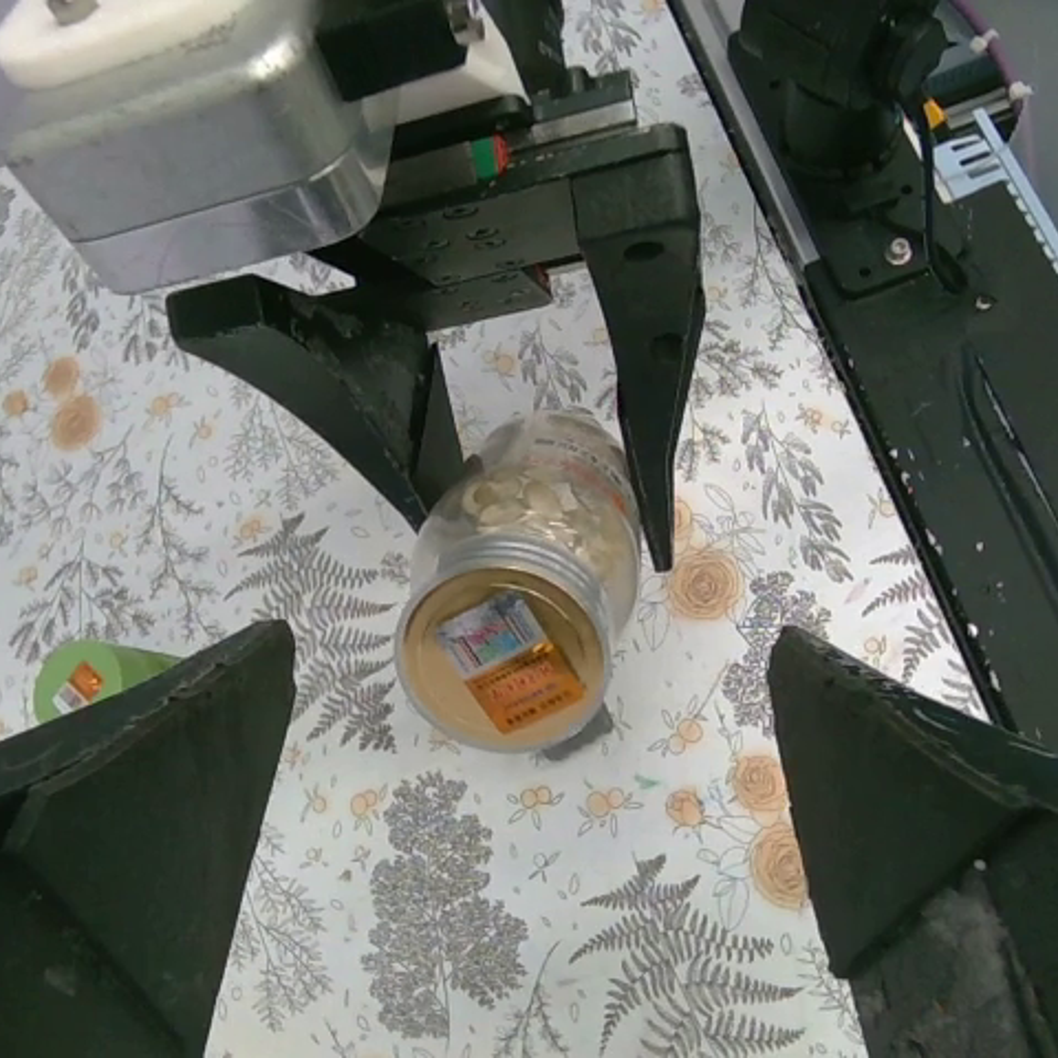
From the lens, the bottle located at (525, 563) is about 15.2 cm away.
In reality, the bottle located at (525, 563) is 4.8 cm wide.
